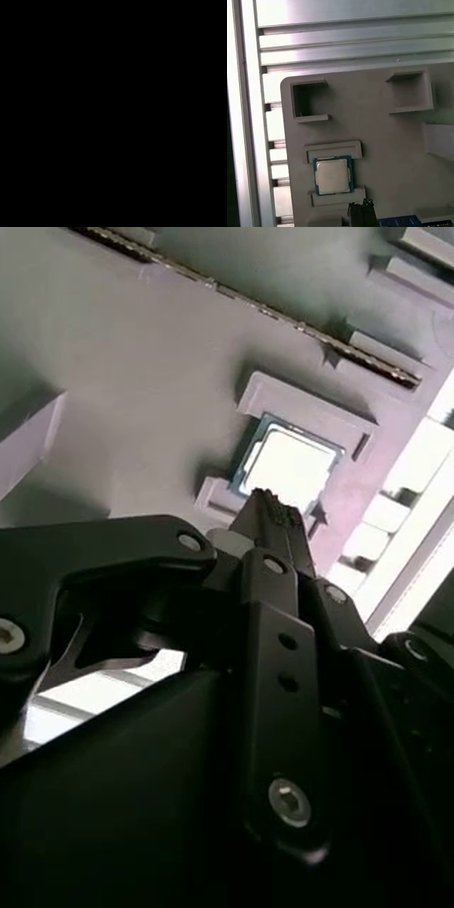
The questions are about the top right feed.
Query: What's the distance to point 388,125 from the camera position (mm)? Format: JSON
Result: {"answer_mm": 256}
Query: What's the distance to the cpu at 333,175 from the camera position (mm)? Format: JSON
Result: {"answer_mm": 241}
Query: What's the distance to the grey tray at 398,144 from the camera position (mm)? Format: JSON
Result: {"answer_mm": 255}
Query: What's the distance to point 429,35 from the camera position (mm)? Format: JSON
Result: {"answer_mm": 265}
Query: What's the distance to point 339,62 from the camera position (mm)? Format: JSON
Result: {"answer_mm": 264}
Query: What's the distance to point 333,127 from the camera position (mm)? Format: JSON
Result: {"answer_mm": 255}
